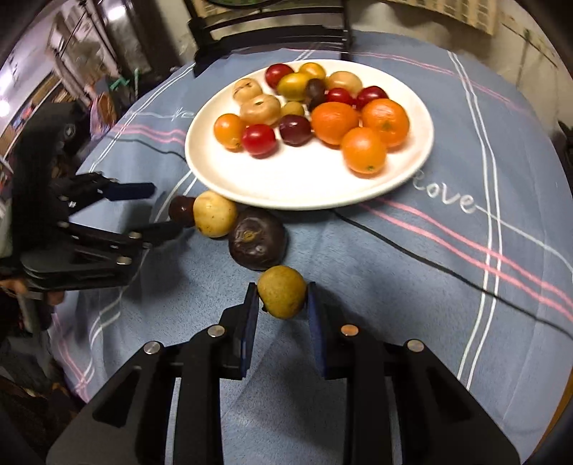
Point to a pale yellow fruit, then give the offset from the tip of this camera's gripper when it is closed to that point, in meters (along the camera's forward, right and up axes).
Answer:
(214, 214), offset (0.033, -0.054, 0.051)

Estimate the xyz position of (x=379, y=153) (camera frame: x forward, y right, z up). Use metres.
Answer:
(0.147, 0.072, 0.060)

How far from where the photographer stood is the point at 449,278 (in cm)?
12.6

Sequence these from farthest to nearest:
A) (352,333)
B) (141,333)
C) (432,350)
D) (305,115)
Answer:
(305,115), (141,333), (432,350), (352,333)

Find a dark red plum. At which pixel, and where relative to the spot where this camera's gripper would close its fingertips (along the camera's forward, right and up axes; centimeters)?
(181, 210), offset (5.3, -9.3, 5.7)

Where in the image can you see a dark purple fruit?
[257, 239]

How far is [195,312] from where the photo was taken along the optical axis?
15.8cm

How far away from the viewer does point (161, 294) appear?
0.170 m

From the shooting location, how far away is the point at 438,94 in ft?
0.664

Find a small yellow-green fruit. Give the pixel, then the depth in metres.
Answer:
(282,296), 0.109 metres

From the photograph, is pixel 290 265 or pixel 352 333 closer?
pixel 352 333

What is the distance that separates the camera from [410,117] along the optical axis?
0.575 feet

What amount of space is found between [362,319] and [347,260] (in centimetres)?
4.2

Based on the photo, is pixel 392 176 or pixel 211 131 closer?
pixel 392 176

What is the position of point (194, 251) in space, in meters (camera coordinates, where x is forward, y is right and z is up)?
(0.182, -0.079, -0.016)

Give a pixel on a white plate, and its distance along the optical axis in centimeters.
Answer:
(308, 186), 17.9 centimeters

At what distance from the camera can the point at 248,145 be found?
189mm

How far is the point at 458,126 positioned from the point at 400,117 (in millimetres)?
114

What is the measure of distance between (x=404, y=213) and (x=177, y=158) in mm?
254

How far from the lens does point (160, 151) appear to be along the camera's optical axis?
0.856 ft

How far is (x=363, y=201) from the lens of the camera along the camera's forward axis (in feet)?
0.549

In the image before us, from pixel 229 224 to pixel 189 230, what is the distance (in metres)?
0.052
